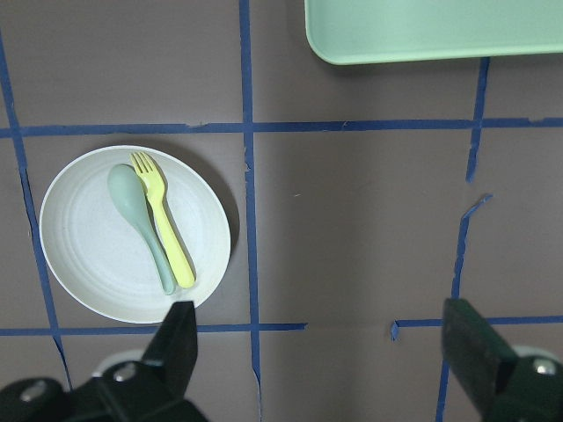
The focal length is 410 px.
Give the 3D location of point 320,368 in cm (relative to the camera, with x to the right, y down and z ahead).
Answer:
(4.0, 19.9, 51.3)

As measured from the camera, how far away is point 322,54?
39.6cm

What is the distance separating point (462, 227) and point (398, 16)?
0.235 m

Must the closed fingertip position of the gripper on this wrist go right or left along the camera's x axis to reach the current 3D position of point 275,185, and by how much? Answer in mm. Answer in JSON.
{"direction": "left", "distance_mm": 25}

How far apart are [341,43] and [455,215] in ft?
0.731

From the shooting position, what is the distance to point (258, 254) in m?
0.467

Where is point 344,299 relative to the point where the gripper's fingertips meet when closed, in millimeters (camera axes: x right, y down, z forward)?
(54, 67, 326)

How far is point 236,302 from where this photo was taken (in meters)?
0.485

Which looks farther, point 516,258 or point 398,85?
point 516,258

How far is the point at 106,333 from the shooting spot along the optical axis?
1.618 feet

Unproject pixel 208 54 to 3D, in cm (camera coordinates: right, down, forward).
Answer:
(-7.9, -15.3, 40.4)

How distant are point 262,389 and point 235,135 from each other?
320mm

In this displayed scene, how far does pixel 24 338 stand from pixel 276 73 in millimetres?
431

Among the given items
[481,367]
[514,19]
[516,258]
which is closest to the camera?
[481,367]

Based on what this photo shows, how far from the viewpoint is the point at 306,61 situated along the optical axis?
0.407m

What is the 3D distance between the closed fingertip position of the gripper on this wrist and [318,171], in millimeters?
293

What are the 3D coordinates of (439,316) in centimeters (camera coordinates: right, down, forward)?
(18.1, 12.9, 49.5)

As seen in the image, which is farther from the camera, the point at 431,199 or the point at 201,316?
the point at 201,316

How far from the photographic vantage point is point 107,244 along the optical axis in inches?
17.90

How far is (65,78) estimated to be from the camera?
16.06 inches

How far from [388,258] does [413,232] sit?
41 mm

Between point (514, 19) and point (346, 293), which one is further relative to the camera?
point (346, 293)

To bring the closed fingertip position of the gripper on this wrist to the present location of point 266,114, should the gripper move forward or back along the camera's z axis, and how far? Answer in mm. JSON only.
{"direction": "forward", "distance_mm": 263}

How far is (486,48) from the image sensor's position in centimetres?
40.4

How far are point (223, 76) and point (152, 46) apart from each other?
0.239 feet

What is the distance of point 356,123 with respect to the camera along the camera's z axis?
1.398ft

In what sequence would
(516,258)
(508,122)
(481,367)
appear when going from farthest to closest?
(516,258)
(508,122)
(481,367)
